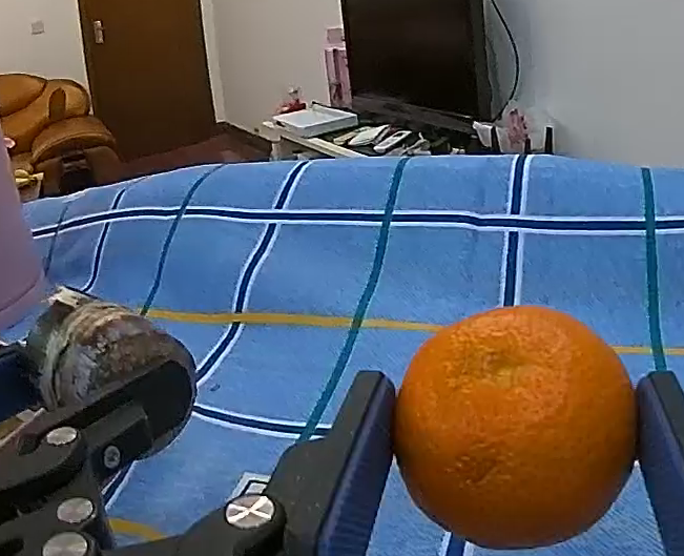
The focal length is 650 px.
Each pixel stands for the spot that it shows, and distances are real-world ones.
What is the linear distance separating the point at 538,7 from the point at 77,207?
1.475 meters

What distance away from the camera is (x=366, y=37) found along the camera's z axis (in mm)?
2177

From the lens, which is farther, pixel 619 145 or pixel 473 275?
pixel 619 145

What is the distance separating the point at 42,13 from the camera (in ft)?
12.369

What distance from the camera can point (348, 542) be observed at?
0.282 ft

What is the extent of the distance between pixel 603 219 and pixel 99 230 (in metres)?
0.372

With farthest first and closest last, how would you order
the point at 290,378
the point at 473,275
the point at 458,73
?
1. the point at 458,73
2. the point at 473,275
3. the point at 290,378

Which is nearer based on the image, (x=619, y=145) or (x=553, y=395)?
(x=553, y=395)

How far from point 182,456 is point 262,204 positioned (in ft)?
0.661

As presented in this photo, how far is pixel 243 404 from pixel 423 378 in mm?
210

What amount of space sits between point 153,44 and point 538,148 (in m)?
3.430

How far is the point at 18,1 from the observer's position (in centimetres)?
366.3

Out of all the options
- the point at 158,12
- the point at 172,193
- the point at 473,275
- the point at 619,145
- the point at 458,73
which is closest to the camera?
the point at 473,275

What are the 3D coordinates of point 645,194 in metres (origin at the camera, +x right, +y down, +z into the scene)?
(0.171, -0.046, 0.335)

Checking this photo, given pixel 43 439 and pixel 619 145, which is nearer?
pixel 43 439

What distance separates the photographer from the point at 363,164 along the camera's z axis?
1.399ft

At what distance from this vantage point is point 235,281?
1.312 ft

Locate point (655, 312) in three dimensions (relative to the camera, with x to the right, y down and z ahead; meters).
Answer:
(0.161, 0.020, 0.307)

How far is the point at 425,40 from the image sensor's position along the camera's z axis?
1.883 meters

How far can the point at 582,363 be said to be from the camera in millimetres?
105

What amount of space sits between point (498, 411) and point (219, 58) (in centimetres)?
452.9

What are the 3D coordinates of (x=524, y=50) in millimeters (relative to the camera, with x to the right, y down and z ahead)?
(502, -646, 1698)

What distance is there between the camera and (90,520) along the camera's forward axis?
3.92 inches
